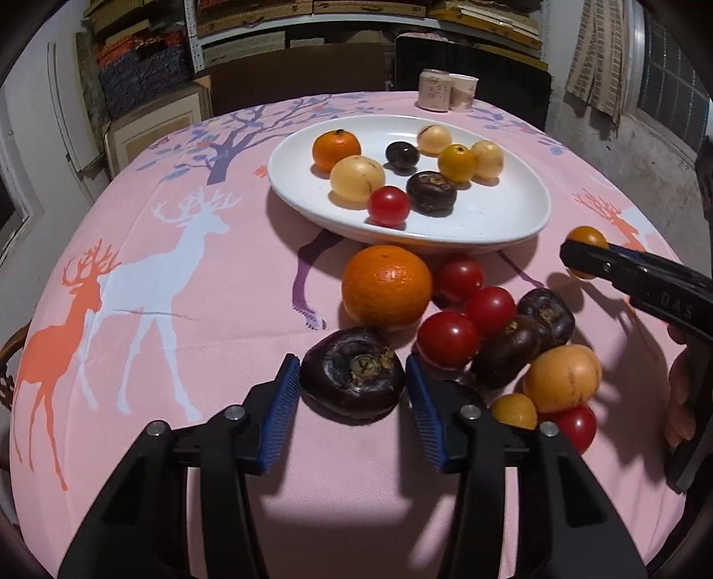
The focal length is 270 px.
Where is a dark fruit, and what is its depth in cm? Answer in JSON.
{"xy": [352, 373], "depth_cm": 11.4}
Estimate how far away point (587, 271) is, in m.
0.125
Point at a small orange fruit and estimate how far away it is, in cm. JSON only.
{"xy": [387, 284], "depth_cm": 12.5}
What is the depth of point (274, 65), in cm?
88.4
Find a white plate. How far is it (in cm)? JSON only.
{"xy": [498, 216], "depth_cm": 20.6}
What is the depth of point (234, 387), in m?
0.127
